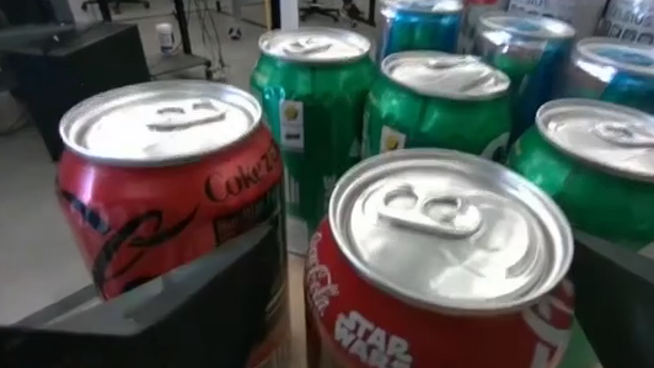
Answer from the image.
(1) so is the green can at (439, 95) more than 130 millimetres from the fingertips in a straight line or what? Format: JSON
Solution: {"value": false}
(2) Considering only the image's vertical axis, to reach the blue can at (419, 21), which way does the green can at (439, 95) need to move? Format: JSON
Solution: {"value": "up"}
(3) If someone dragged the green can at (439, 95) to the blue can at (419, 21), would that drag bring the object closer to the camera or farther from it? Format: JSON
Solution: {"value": "farther"}
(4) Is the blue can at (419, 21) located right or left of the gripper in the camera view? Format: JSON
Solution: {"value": "right"}
